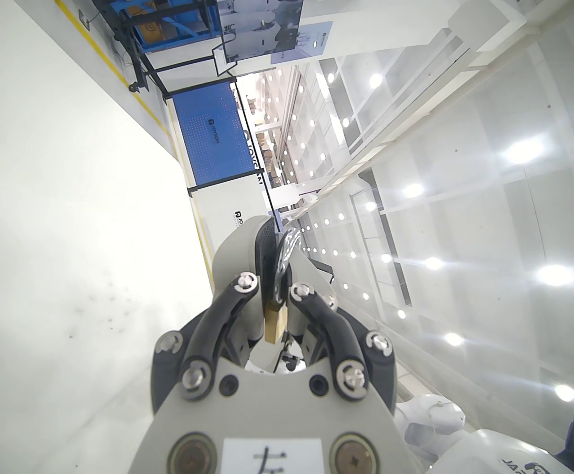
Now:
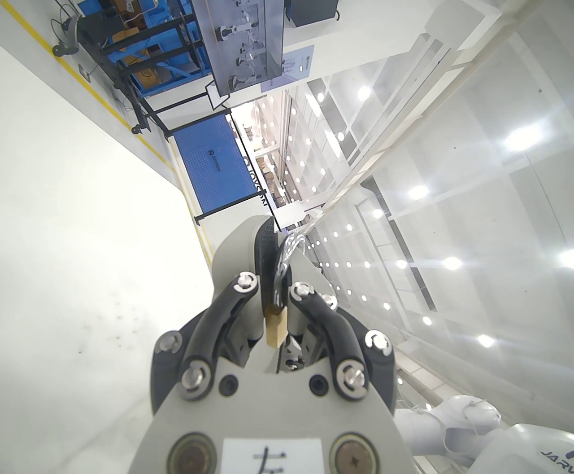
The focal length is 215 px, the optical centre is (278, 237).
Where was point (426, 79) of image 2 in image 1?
[440, 76]
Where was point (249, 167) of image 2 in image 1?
[249, 141]
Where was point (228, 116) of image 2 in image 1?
[232, 84]
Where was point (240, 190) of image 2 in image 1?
[237, 165]
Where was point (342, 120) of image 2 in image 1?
[349, 106]
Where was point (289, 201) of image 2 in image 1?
[284, 182]
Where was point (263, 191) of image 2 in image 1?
[260, 169]
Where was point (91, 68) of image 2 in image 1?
[92, 15]
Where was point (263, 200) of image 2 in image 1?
[259, 178]
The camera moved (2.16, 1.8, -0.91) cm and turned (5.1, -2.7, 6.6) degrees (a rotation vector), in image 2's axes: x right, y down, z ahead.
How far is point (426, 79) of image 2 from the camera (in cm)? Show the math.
Match in image 1: (440, 76)
Lens distortion: too large to triangulate
Depth by eye ≈ 302.1 cm
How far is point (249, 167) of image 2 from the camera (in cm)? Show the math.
Match in image 1: (249, 141)
Lens distortion: small
With the camera's turn undone = (249, 141) rotated by (-5.1, 2.7, -6.6) degrees = (251, 167)
Shift in x = 251 - 249 = 2 px, too small to triangulate
Depth by eye ≈ 341.4 cm
